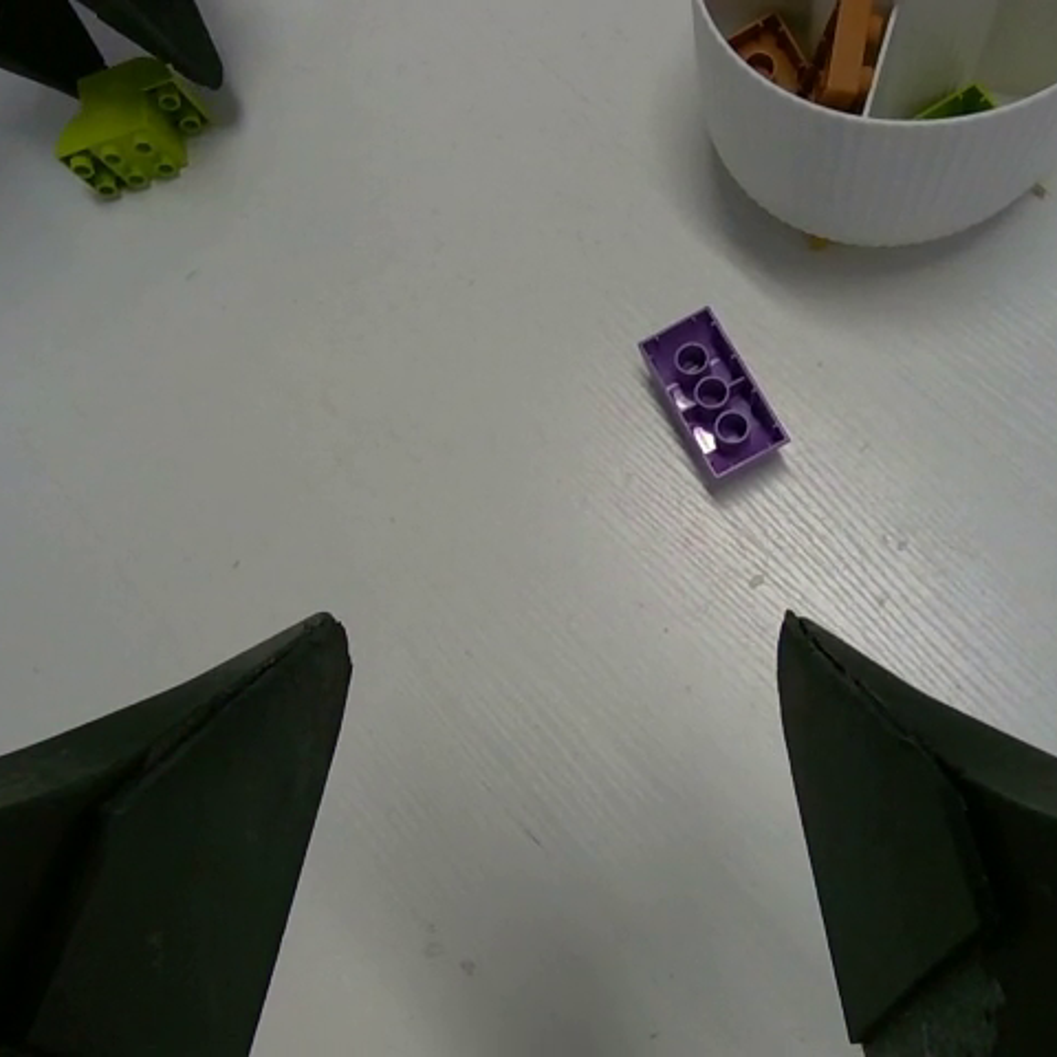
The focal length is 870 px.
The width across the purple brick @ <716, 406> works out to 3.4 cm.
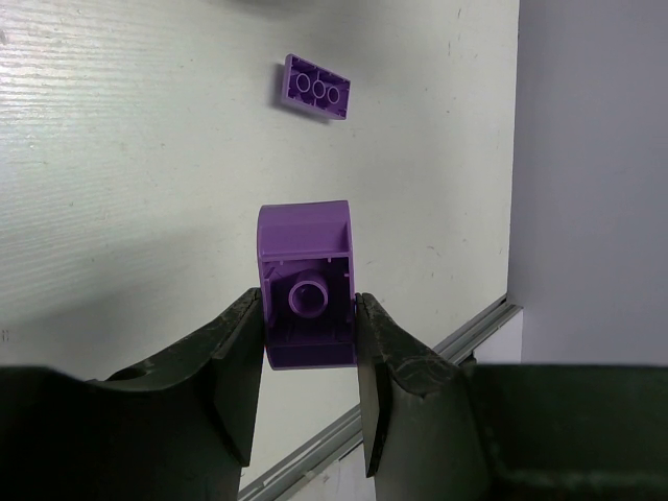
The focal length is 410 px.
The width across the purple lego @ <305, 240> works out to 3.1 cm.
